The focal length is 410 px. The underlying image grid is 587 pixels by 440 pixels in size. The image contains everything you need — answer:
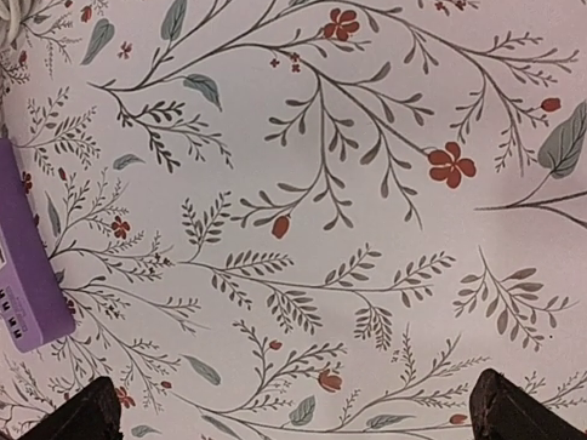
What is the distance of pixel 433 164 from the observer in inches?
6.32

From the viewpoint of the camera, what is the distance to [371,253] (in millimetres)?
176

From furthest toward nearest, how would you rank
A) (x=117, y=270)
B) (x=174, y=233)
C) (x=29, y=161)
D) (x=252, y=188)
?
(x=29, y=161) > (x=117, y=270) > (x=174, y=233) > (x=252, y=188)

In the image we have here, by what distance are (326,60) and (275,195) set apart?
6.5cm

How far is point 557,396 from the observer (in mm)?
154

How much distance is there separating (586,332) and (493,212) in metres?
0.07

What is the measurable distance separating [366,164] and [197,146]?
0.09 m

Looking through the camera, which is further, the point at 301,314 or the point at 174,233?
the point at 174,233

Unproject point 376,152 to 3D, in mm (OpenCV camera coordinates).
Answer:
(35, -28, 168)

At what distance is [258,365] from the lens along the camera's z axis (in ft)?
0.68

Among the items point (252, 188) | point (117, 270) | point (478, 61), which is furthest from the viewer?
point (117, 270)

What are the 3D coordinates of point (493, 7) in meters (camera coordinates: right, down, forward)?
(0.082, -0.085, 0.140)

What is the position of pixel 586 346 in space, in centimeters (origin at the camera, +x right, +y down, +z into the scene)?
(12.8, 5.8, 14.6)

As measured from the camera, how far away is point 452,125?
15.5cm

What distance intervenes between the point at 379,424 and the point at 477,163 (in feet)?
0.44

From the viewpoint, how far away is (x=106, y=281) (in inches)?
9.44

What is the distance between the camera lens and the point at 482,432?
0.09 metres

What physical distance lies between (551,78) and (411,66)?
5.9cm

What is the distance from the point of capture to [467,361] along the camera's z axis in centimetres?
16.8

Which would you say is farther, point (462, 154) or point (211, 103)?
point (211, 103)

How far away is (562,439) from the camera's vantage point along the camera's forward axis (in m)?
0.06

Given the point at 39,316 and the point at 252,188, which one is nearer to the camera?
the point at 252,188

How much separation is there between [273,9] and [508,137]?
0.12m
